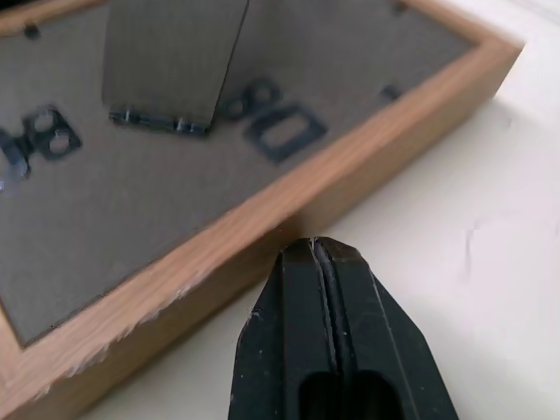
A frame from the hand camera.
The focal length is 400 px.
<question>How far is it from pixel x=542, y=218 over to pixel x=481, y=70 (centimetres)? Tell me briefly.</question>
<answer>5.1cm or so.</answer>
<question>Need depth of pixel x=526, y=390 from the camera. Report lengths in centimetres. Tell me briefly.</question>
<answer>Roughly 9.9cm.</answer>
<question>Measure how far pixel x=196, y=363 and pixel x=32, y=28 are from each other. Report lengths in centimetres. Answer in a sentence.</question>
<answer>It's about 13.5cm.</answer>
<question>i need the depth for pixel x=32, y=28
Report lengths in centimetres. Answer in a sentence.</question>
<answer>The camera is 14.5cm from pixel x=32, y=28.</answer>
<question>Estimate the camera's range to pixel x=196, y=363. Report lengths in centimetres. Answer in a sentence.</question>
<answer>The camera is 10.3cm from pixel x=196, y=363.</answer>
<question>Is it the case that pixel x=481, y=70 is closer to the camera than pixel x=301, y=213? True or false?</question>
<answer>False.</answer>
